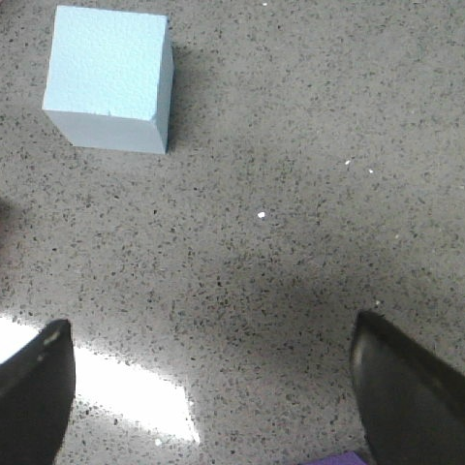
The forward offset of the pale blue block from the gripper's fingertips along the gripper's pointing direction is 15.7 cm.
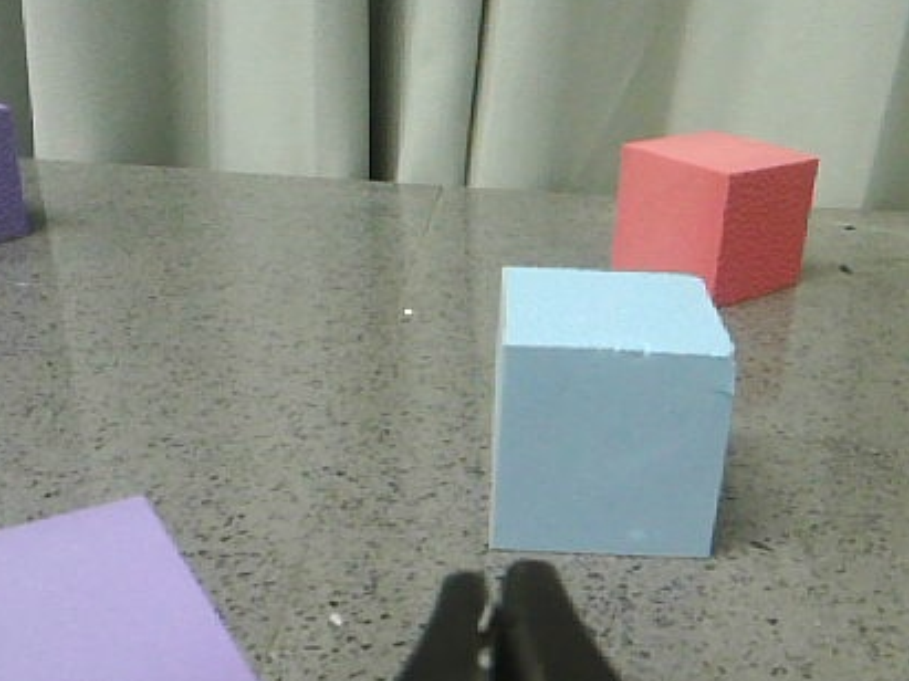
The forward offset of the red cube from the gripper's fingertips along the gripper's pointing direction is 34.7 cm.
